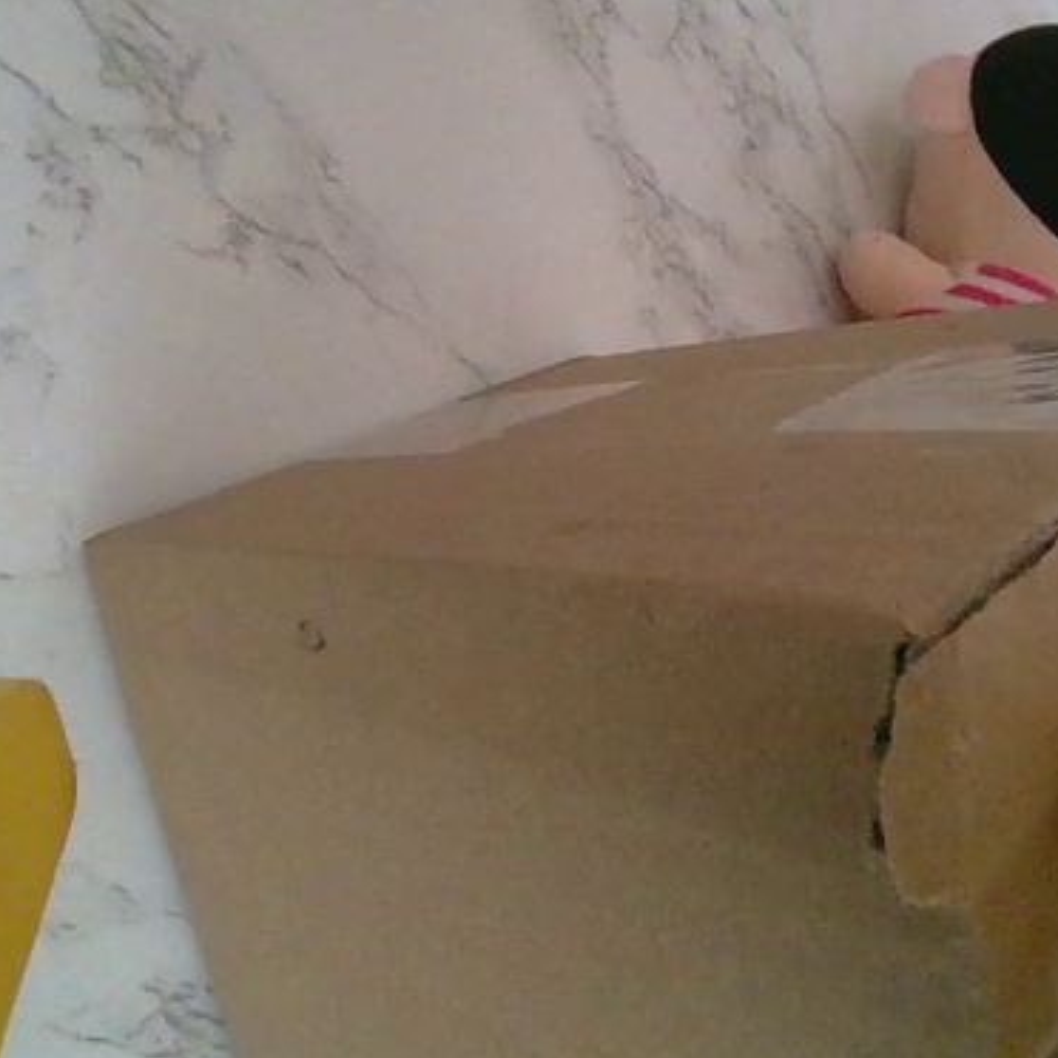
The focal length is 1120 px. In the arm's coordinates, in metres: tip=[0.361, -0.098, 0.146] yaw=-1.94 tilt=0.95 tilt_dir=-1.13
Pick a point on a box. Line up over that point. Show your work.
Box: at (629, 718)
Going straight down, the gripper lands at: (51, 629)
Error right in the image ≈ 0.007 m
Error up in the image ≈ 0.001 m
Image right, in the arm's axes = (cos(yaw), sin(yaw)) = (cos(-1.94), sin(-1.94)) = (-0.361, -0.933)
Image up, in the arm's axes = (-sin(yaw), cos(yaw)) = (0.933, -0.361)
Move = error right * image right + error up * image up = 0.007 * (-0.361, -0.933) + 0.001 * (0.933, -0.361) = (-0.002, -0.007) m
New position = tip + move = (0.361, -0.098) + (-0.002, -0.007) = (0.359, -0.105) m
Length of the move = sqrt((-0.002)^2 + (-0.007)^2) = 0.007 m
Lined up already (within 0.02 m)? 0.007 < 0.02, so yes
